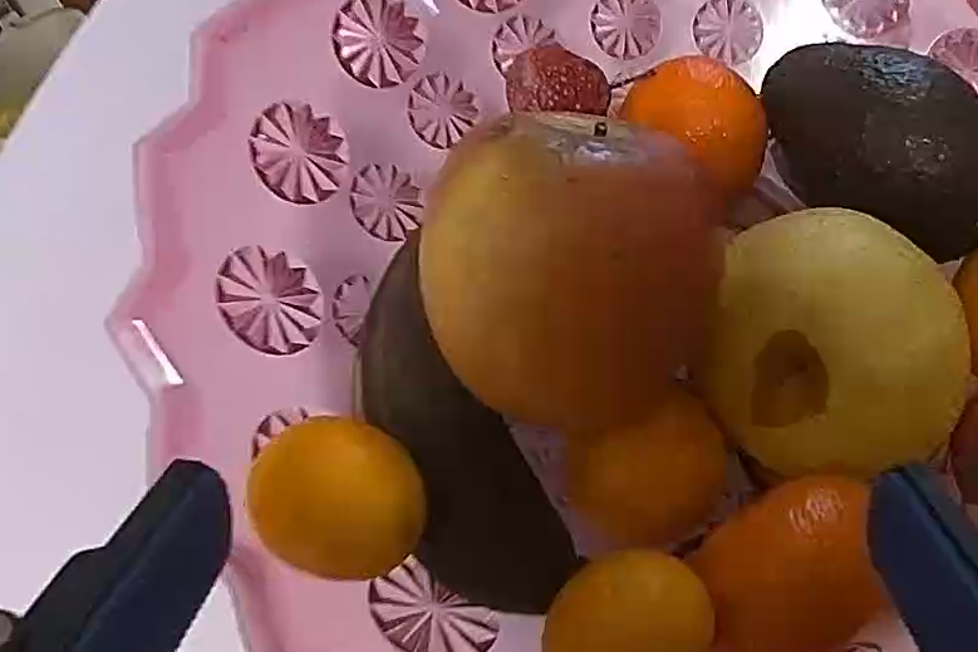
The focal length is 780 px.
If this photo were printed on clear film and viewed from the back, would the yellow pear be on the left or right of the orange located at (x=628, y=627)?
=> Left
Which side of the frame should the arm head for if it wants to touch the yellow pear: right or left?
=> Right
